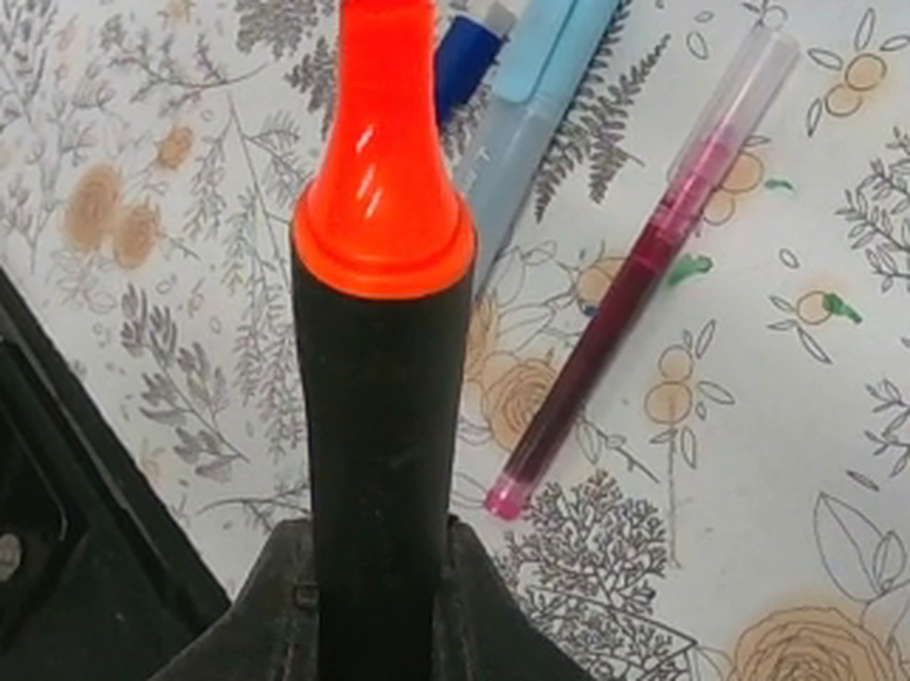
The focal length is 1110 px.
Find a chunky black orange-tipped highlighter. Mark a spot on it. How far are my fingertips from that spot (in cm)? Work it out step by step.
Where the fingertips would meet: pixel (386, 551), depth ≈ 14.9 cm
Chunky black orange-tipped highlighter: pixel (385, 241), depth ≈ 9.0 cm
Ahead = object depth - fingertip depth = 9.0 - 14.9 = -5.9 cm
Right of the fingertips ≈ 0.0 cm
Down from the fingertips ≈ -3.3 cm
Distance = √(ahead² + right² + down²) = √((-5.9)² + 0.0² + (-3.3)²) = 6.8 cm
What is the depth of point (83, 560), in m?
0.432
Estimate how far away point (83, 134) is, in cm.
49.9
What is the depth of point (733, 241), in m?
0.277
